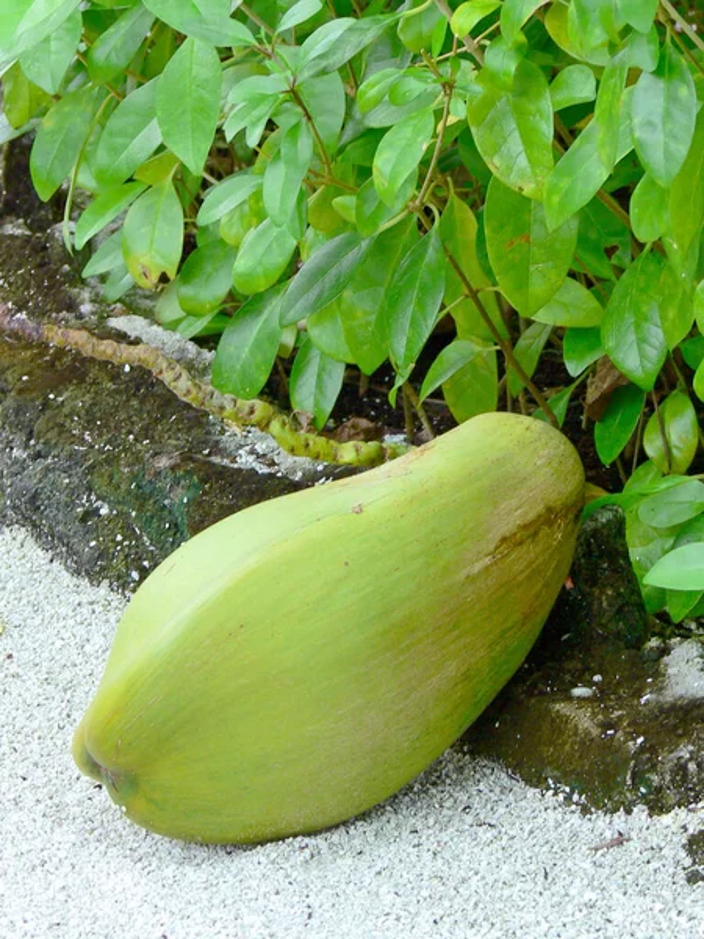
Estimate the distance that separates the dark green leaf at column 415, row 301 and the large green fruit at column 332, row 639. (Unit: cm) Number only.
20.0
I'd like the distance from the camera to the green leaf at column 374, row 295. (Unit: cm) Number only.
113.7
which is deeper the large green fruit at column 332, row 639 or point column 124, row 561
point column 124, row 561
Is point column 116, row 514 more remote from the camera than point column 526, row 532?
yes
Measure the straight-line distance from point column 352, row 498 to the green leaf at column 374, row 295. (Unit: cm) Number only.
14.3
